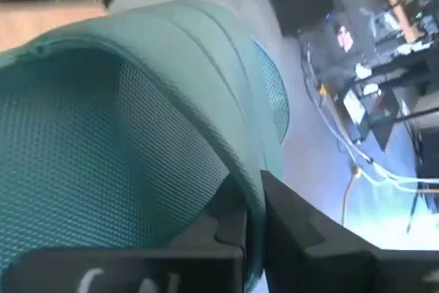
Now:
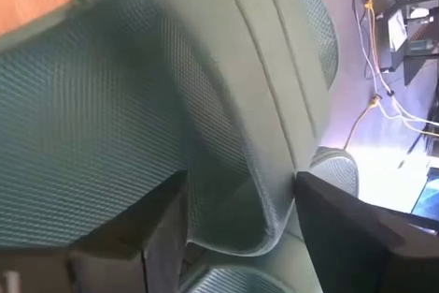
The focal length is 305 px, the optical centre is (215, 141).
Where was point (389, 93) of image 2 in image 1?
[368, 160]
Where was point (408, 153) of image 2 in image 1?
[412, 214]
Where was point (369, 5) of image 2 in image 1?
[323, 91]
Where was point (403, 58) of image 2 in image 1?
[369, 128]
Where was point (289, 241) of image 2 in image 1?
hidden
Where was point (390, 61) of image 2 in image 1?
[358, 132]
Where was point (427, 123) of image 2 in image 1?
[418, 182]
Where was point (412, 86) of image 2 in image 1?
[389, 150]
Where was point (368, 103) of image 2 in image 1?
[351, 174]
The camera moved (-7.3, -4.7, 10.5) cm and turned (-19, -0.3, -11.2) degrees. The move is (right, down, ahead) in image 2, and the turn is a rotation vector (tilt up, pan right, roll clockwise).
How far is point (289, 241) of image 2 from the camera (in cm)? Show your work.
Same point in image 1: hidden, so can't triangulate
Depth by eye ~ 14.1 cm
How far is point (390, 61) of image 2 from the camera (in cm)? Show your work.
Same point in image 1: (358, 132)
Lens distortion: small
Without the rotation = (358, 132) rotated by (19, 0.3, 11.2) degrees = (377, 57)
Parallax in x = 377 - 390 = -13 px
Pixels from centre = 377 - 215 = 162 px
Depth = (focal length * move right - pixels from centre * move ahead) / parallax = (305 * (-7.3) - 162 * 10.5) / (-13) = (-2226.5 - 1701) / (-13) = -3927.5 / (-13) = 302.1 cm
